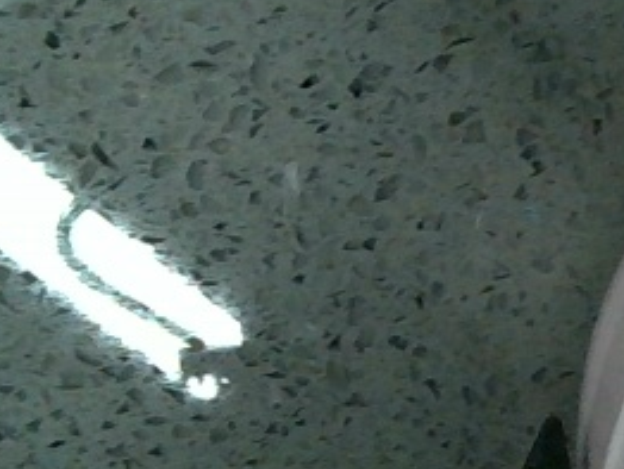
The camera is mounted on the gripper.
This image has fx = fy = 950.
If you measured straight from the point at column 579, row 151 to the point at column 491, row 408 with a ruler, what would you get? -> about 0.037 meters
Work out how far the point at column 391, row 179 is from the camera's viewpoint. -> about 0.126 meters
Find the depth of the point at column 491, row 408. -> about 0.127 meters
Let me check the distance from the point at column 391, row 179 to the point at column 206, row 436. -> about 0.042 meters
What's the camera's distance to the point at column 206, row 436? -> about 0.129 meters
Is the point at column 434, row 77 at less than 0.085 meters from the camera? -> no
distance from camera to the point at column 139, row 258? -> about 0.127 meters
